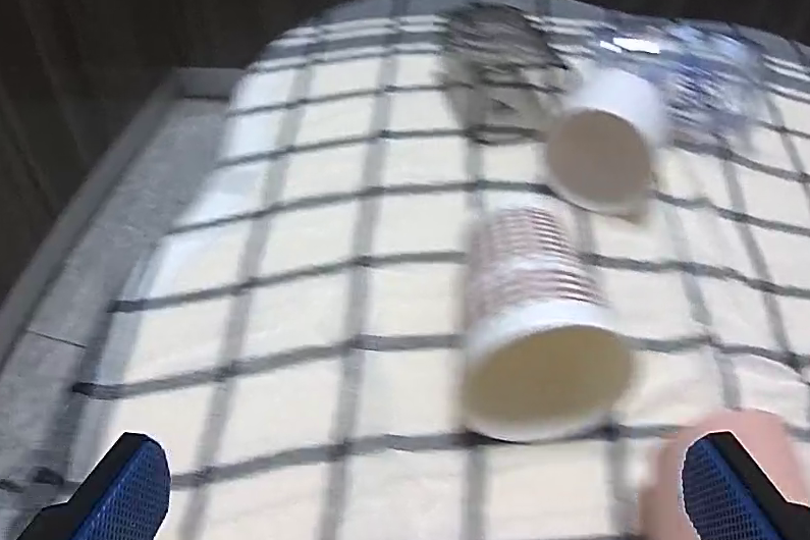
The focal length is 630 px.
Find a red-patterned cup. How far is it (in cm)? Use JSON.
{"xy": [536, 324], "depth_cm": 21.8}
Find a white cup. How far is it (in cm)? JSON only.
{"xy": [607, 146], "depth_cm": 32.3}
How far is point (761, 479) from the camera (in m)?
0.088
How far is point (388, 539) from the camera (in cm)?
23.1
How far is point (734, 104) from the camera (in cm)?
36.3
